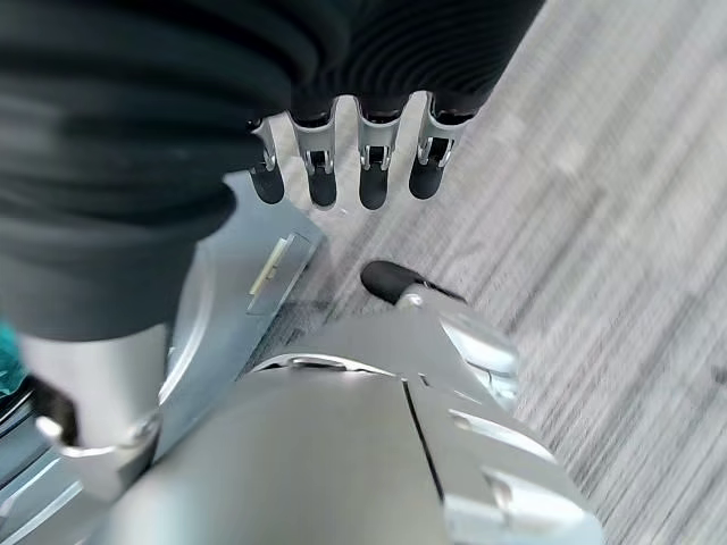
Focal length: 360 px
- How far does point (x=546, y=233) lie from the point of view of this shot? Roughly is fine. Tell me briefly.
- The depth of point (x=546, y=233) is 56 cm.
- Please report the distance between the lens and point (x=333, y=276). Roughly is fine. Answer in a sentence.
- The estimated depth of point (x=333, y=276) from the camera is 62 cm.
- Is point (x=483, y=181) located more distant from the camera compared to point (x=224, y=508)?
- Yes
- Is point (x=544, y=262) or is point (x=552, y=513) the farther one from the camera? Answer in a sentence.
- Looking at point (x=544, y=262) and point (x=552, y=513), the one further back is point (x=544, y=262).
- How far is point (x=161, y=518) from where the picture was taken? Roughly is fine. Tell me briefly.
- The camera's distance to point (x=161, y=518) comes out to 7 cm.
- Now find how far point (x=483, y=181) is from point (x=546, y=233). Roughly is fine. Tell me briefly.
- Straight-line distance, point (x=546, y=233) to point (x=483, y=181): 13 cm.
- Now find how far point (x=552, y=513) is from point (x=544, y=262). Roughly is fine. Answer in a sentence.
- In the real scene, point (x=544, y=262) and point (x=552, y=513) are separated by 54 cm, point to point.
